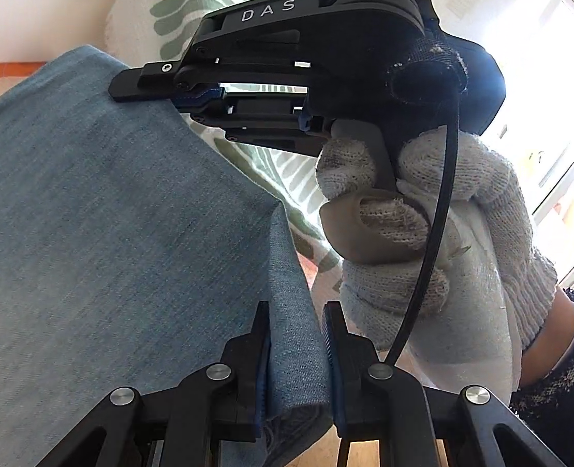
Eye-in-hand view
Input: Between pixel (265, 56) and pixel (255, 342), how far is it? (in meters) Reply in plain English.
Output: Pixel (255, 342) and pixel (265, 56) sit about 0.100 m from each other.
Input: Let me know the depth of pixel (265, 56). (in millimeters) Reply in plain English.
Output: In camera coordinates, pixel (265, 56) has a depth of 106 mm.
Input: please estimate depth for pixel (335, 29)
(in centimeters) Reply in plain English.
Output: The distance from the camera to pixel (335, 29) is 8.7 cm.
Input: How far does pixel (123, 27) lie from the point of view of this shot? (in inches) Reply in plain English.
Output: Relative to the camera, pixel (123, 27) sits at a depth of 16.5 in.
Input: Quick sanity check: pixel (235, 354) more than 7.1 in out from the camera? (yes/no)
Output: No
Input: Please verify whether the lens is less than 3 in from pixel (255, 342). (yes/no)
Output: No
